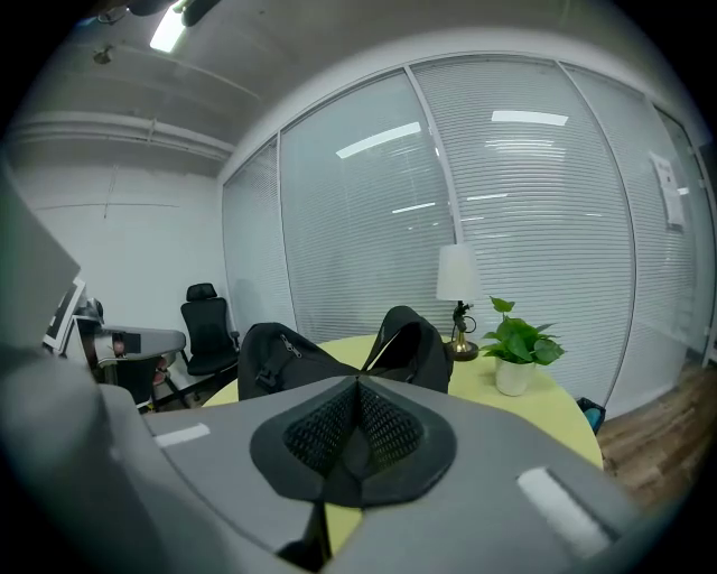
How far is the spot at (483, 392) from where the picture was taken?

33.8 centimeters

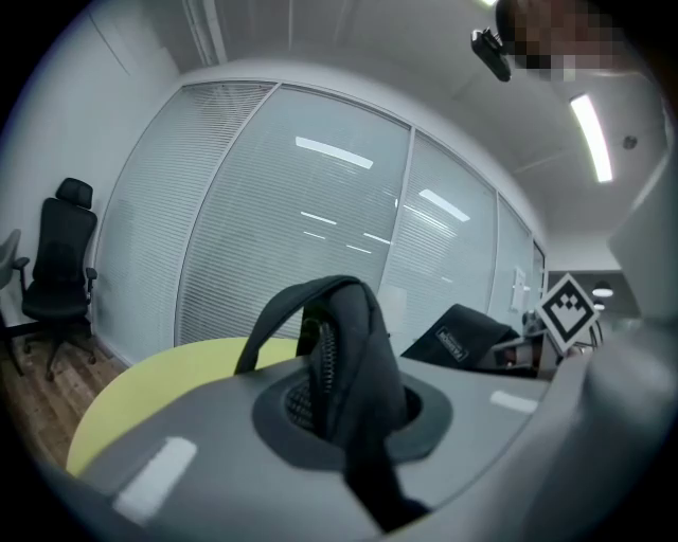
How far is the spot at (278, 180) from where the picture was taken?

78.1 centimeters

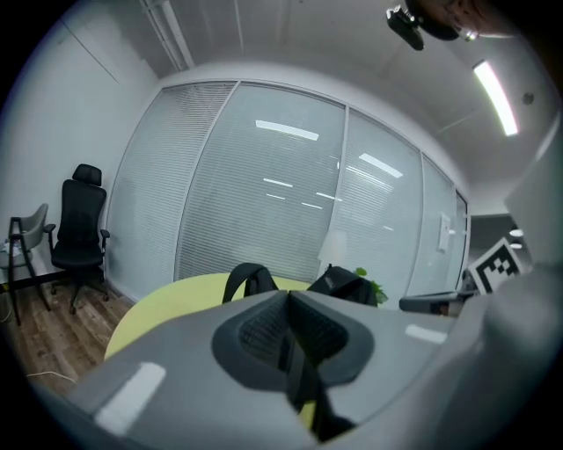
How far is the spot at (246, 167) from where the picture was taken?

91.6 centimeters

